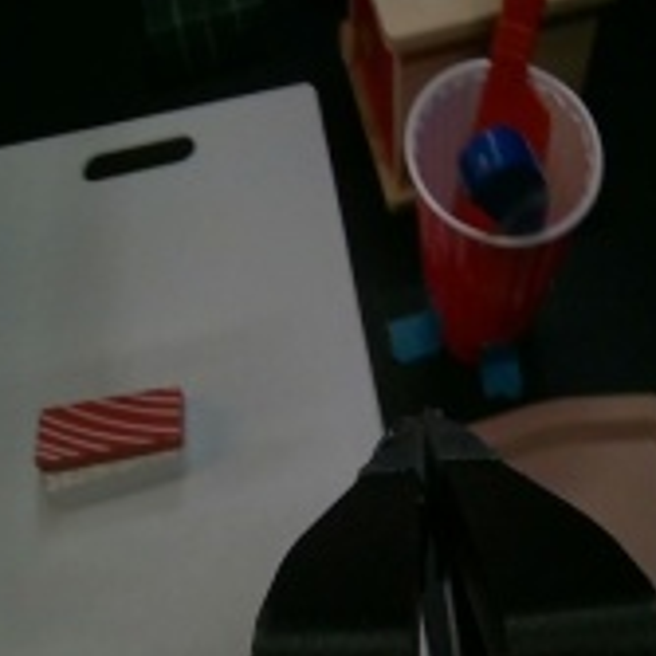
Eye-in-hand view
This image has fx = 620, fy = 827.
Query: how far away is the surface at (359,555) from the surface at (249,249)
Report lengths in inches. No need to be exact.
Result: around 15 inches
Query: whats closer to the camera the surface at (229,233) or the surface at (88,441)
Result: the surface at (88,441)
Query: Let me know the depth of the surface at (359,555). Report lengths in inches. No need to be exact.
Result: around 3 inches
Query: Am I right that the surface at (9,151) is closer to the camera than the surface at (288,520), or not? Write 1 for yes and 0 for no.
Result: 0
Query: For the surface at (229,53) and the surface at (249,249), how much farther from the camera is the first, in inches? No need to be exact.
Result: around 4 inches
